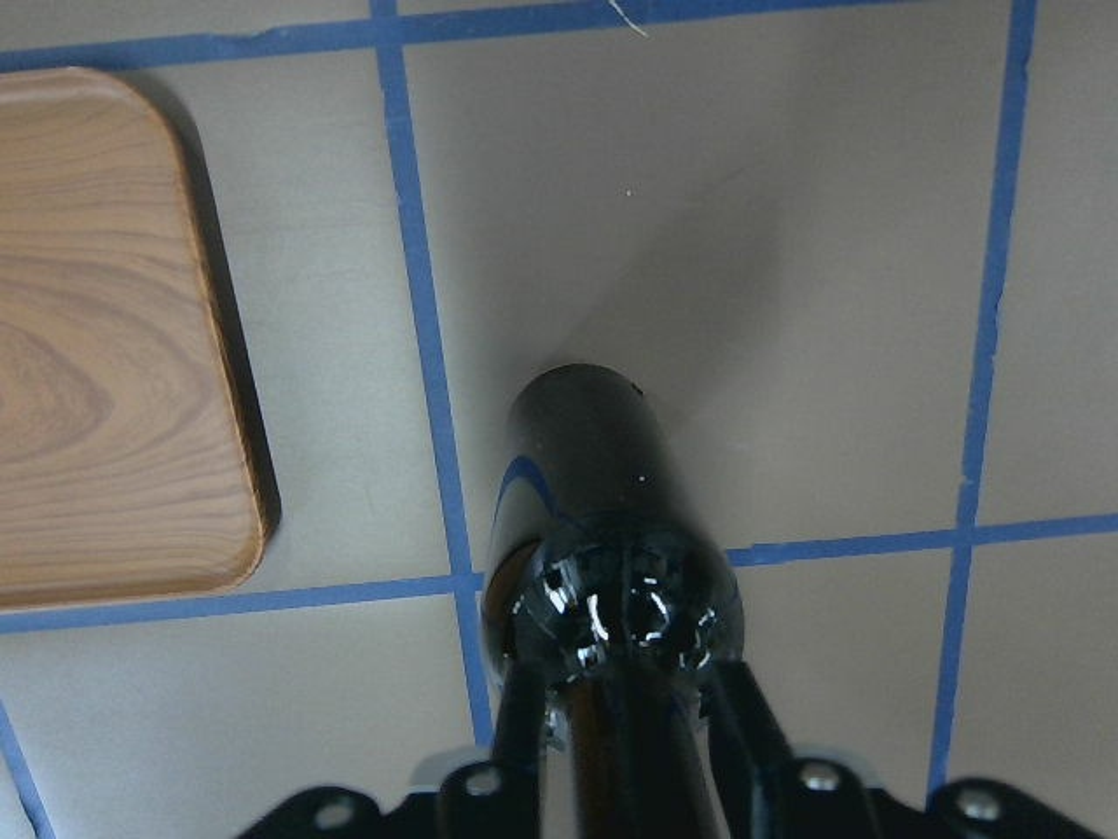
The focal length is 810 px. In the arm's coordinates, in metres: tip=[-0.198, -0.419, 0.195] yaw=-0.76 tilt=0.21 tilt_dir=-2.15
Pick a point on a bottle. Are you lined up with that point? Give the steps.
Bottle: pixel (584, 453)
Going straight down, the gripper lands at: (609, 608)
Gap right in the image ≈ -0.002 m
Gap up in the image ≈ 0.014 m
Image right, in the arm's axes = (cos(yaw), sin(yaw)) = (cos(-0.76), sin(-0.76)) = (0.725, -0.689)
Image up, in the arm's axes = (-sin(yaw), cos(yaw)) = (0.689, 0.725)
Move = gap right * image right + gap up * image up = -0.002 * (0.725, -0.689) + 0.014 * (0.689, 0.725) = (0.008, 0.012) m
Target = tip + move = (-0.198, -0.419) + (0.008, 0.012) = (-0.190, -0.407) m
Length of the move = sqrt(0.008^2 + 0.012^2) = 0.014 m
Lined up (within 0.02 m)? 0.014 < 0.02, so yes
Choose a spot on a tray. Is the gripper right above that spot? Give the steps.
Tray: pixel (107, 348)
Going straight down, the gripper lands at: (609, 608)
Gap right in the image ≈ -0.197 m
Gap up in the image ≈ 0.032 m
Image right, in the arm's axes = (cos(yaw), sin(yaw)) = (cos(-0.76), sin(-0.76)) = (0.725, -0.689)
Image up, in the arm's axes = (-sin(yaw), cos(yaw)) = (0.689, 0.725)
Move = gap right * image right + gap up * image up = -0.197 * (0.725, -0.689) + 0.032 * (0.689, 0.725) = (-0.121, 0.159) m
Target = tip + move = (-0.198, -0.419) + (-0.121, 0.159) = (-0.319, -0.260) m
Length of the move = sqrt((-0.121)^2 + 0.159^2) = 0.200 m
Lined up (within 0.02 m)? 0.200 >= 0.02, so no
